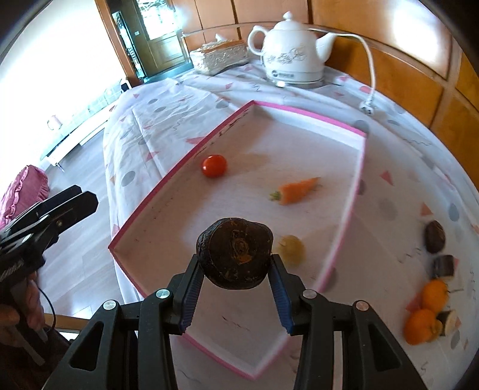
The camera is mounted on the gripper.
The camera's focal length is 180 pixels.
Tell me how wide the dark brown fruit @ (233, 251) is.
45 millimetres
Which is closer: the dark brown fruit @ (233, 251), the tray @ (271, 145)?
The dark brown fruit
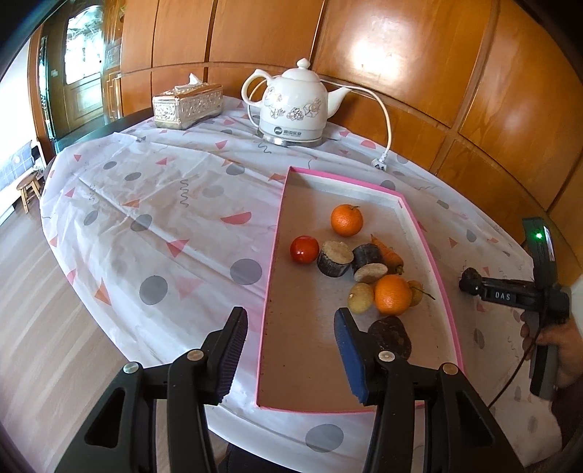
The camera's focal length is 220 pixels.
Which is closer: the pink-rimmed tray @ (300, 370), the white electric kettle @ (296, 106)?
The pink-rimmed tray
